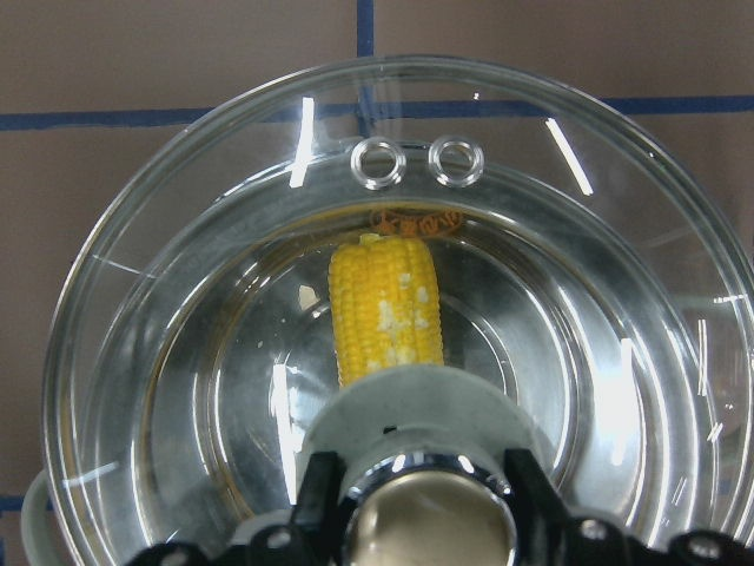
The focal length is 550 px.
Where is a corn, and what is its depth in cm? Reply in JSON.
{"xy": [383, 282], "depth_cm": 24.2}
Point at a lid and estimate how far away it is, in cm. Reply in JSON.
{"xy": [595, 277], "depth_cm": 21.6}
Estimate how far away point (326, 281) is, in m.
0.278
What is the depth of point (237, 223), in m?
0.208
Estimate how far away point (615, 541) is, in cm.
10.7
